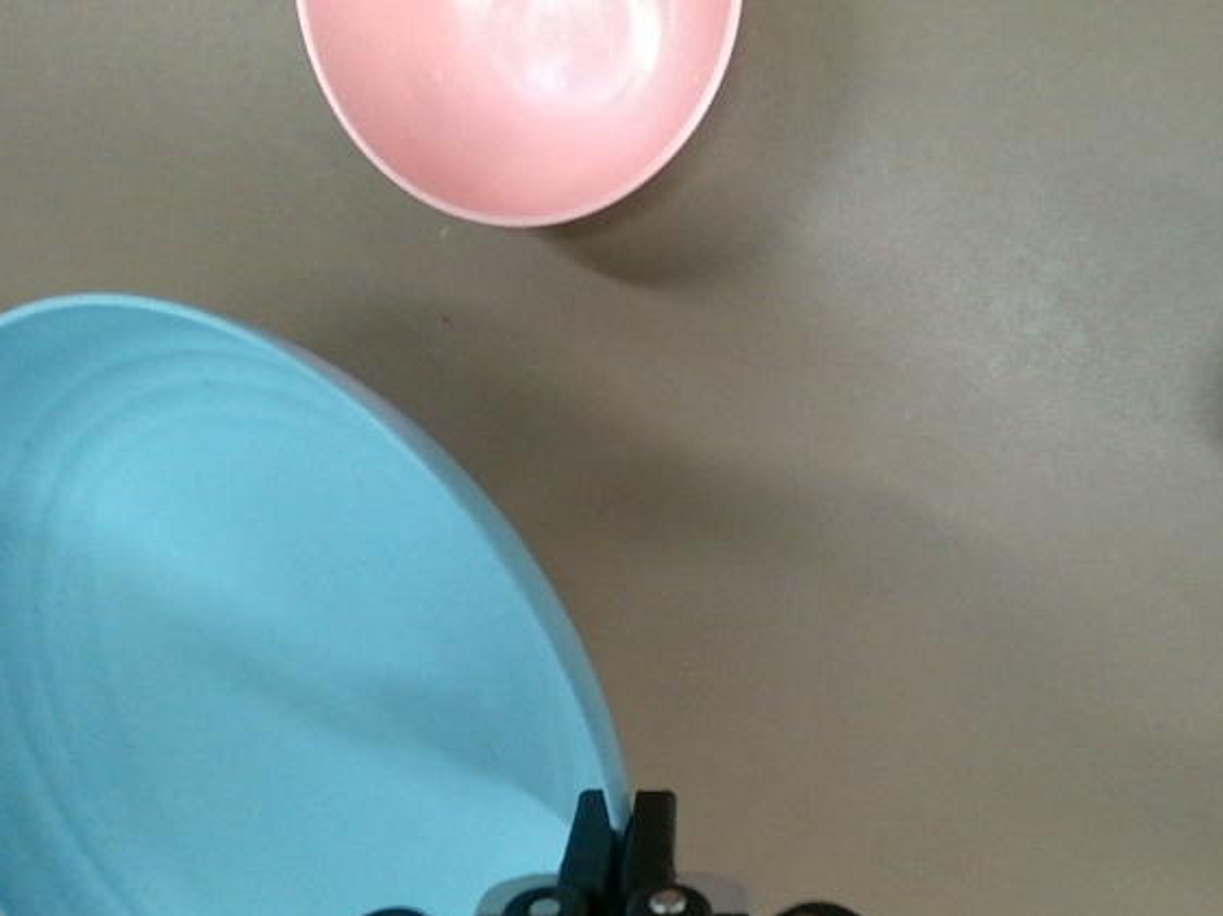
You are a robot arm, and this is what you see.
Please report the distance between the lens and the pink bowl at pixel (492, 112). 28.8 centimeters.
